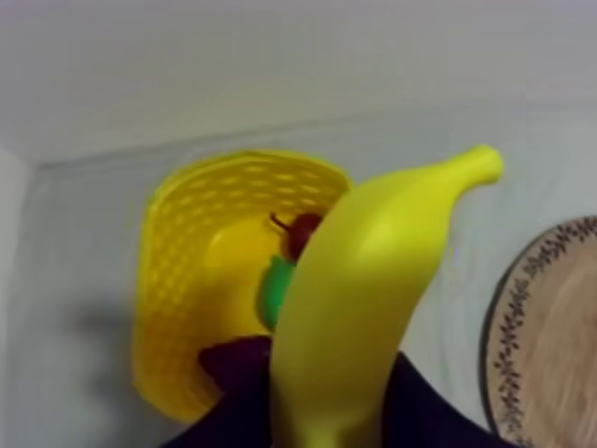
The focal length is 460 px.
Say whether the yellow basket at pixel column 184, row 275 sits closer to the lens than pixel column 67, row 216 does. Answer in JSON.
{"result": true}
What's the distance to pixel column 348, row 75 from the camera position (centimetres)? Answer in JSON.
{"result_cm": 49.4}
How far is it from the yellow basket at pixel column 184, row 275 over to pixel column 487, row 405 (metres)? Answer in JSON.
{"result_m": 0.335}
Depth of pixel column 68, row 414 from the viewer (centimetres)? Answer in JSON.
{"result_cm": 46.1}
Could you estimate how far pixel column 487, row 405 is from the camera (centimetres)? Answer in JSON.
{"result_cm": 41.8}
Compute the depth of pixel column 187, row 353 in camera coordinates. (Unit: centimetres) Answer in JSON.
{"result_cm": 42.7}
